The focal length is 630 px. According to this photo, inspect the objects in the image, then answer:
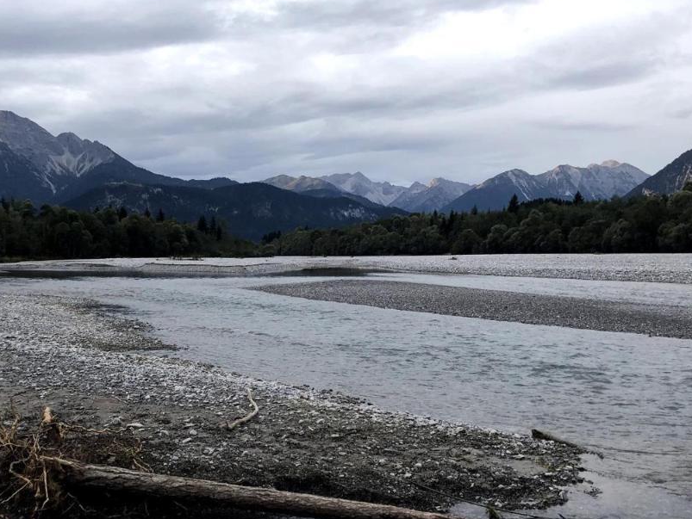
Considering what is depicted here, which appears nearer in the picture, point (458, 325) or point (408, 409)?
point (408, 409)

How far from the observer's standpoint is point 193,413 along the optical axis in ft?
47.4

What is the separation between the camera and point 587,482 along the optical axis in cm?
1237

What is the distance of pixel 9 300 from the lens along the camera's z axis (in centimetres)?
4489

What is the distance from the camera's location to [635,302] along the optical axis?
49.1 metres

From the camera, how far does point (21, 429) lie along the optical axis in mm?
12027

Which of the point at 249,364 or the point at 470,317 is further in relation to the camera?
the point at 470,317

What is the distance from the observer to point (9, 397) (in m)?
14.9

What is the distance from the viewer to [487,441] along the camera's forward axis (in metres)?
14.1

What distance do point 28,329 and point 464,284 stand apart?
5182cm

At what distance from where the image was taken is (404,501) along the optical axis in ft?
35.5

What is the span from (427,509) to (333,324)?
26.7 meters

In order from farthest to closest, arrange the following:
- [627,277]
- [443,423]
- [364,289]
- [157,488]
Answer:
[627,277], [364,289], [443,423], [157,488]

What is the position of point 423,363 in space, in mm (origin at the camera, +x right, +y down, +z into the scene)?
(2951, 4081, 24623)

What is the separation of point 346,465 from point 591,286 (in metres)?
61.3

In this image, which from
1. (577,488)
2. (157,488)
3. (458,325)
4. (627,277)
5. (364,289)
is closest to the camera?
(157,488)

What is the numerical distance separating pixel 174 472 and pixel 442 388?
11.2 metres

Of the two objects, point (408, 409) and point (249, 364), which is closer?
point (408, 409)

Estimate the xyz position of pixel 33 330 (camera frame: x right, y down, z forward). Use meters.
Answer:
(-14.27, 3.27, 27.36)

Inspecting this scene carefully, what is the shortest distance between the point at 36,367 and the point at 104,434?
353 inches

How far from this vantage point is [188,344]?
28.1m

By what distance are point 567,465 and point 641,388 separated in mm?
9173

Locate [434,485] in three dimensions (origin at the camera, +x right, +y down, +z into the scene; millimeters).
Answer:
(1602, 4147, 11461)
